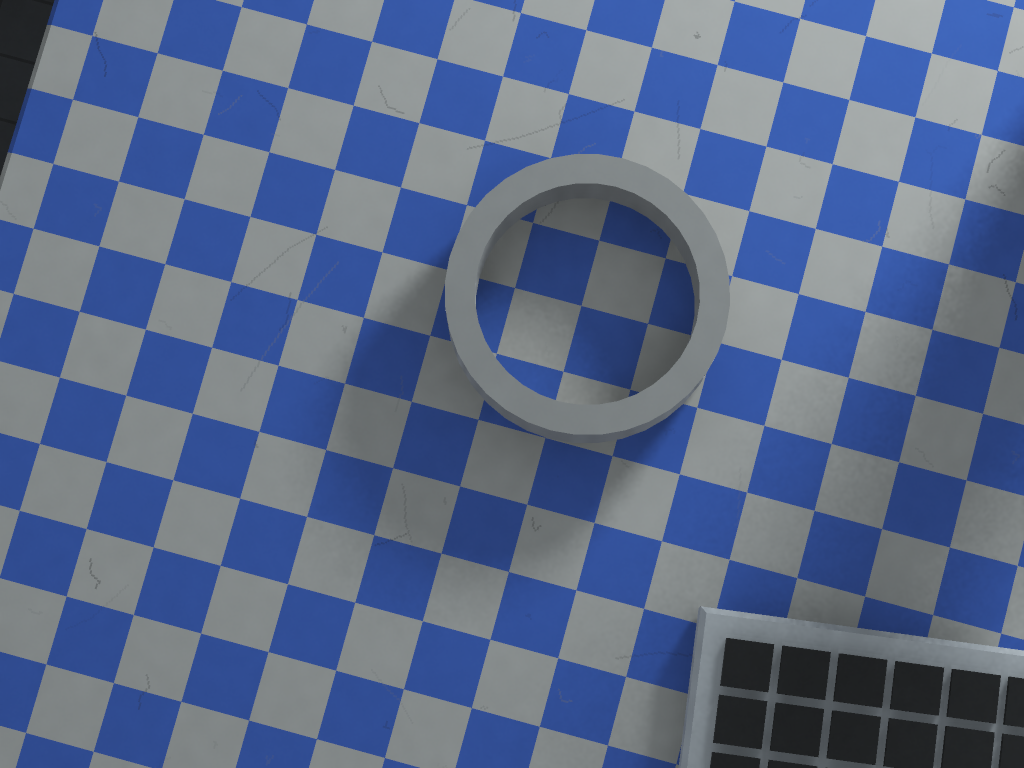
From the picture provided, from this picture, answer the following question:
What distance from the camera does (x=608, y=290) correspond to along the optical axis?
2.841ft

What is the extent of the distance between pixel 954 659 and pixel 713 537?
91 mm

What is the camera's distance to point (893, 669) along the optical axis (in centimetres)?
83.4

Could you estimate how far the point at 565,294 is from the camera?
2.841ft

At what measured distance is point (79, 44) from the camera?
0.878 metres

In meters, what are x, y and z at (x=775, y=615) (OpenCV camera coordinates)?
(0.090, 0.079, 0.850)

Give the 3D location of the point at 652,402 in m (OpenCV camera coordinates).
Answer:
(0.047, 0.006, 0.836)

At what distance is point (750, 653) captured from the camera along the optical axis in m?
0.832

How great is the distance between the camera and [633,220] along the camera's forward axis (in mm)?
869

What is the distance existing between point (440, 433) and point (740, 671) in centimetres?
13.1

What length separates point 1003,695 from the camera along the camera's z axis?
83.3cm

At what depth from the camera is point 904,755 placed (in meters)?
0.827

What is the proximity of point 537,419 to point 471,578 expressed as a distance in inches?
2.41

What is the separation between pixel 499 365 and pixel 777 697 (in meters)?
0.145

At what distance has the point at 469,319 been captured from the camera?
840mm

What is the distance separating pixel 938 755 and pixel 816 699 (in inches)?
1.74

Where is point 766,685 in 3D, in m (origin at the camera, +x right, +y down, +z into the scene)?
(0.085, 0.100, 0.830)

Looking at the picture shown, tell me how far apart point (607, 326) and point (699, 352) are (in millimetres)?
40
